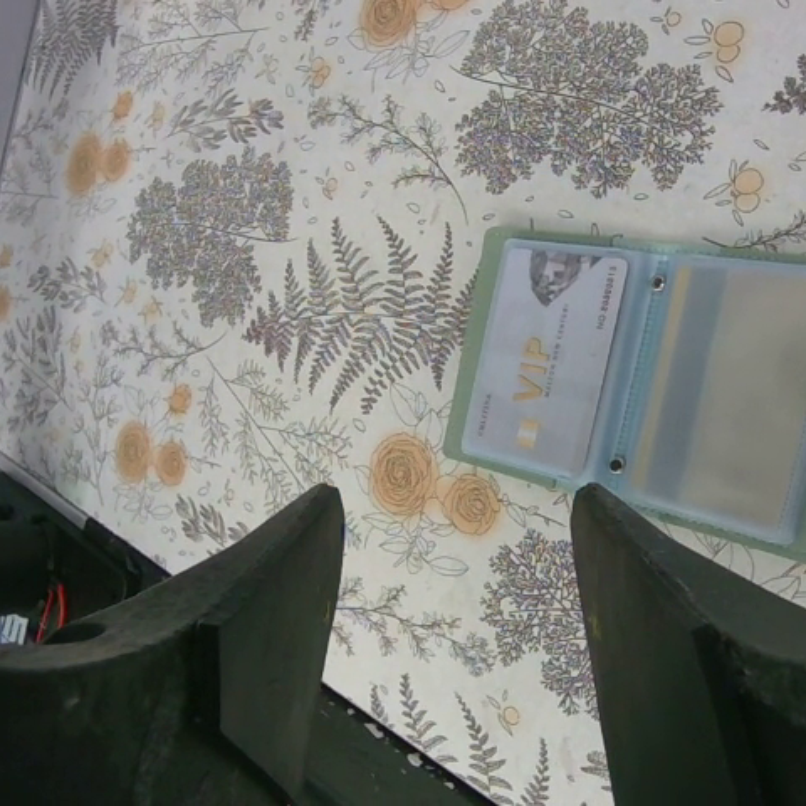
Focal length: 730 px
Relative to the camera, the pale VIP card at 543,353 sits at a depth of 297 mm.
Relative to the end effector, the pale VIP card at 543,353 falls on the right.
